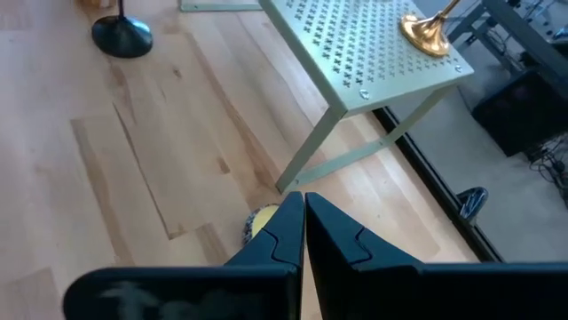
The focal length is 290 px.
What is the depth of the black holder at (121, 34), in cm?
33.9
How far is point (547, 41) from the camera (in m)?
1.999
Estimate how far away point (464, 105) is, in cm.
233.4
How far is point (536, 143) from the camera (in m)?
2.040
